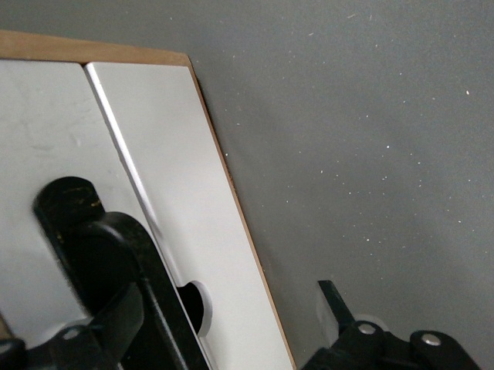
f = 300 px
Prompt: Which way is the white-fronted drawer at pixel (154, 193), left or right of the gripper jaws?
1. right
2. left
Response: 2

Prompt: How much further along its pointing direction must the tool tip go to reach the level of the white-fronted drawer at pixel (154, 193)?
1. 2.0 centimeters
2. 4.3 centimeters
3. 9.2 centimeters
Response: 1

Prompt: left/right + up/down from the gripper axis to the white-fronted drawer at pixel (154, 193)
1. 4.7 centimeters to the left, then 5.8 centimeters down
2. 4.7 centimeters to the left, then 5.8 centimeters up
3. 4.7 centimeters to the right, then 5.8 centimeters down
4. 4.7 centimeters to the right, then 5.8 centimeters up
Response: 2

